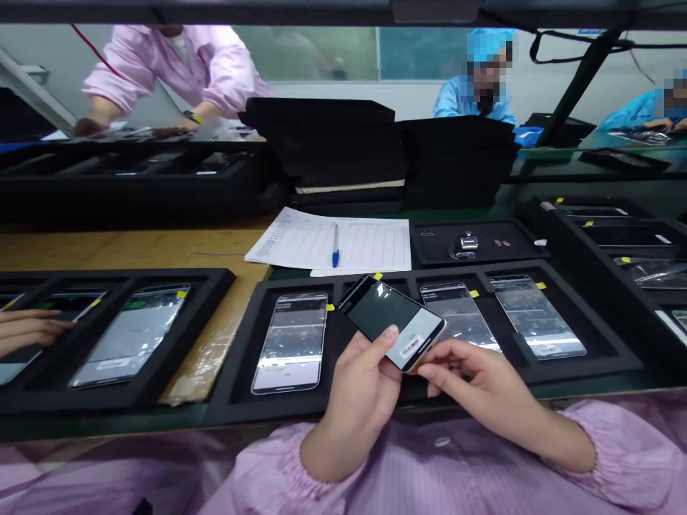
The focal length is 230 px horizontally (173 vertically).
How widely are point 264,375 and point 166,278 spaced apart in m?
0.258

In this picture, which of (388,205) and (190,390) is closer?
(190,390)

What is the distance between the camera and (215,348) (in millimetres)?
341

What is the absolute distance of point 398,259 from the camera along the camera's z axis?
428 mm

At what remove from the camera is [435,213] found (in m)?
0.562

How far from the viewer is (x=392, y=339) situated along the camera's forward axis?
0.218 meters

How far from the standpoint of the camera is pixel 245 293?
40.0 cm

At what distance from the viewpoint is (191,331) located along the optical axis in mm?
352

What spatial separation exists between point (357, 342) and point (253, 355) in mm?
148

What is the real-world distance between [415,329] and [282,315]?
0.213 metres

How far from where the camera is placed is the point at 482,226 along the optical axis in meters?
0.458

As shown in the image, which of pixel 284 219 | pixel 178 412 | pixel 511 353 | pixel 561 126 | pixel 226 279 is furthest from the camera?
pixel 561 126

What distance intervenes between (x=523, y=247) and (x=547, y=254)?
0.045 m

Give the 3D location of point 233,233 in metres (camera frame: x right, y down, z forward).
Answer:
(-0.226, -0.068, 0.552)

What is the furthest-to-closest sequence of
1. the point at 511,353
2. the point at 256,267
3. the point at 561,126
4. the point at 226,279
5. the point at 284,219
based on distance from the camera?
1. the point at 561,126
2. the point at 284,219
3. the point at 256,267
4. the point at 226,279
5. the point at 511,353

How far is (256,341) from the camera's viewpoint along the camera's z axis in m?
0.330

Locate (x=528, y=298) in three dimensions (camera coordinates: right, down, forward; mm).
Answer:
(287, 84, 301)

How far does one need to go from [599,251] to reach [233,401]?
58.0 cm

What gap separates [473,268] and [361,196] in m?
0.338

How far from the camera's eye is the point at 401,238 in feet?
1.571

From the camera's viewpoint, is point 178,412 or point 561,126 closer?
point 178,412

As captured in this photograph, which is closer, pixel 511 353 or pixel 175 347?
pixel 511 353

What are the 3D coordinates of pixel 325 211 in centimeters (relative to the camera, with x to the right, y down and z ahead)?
(-3.8, -14.6, 57.4)
